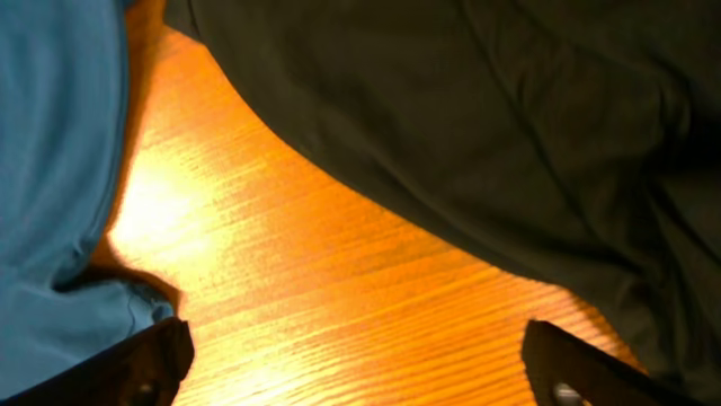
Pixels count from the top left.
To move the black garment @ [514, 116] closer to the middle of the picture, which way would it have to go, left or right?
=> left
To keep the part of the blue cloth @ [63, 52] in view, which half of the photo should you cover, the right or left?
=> right
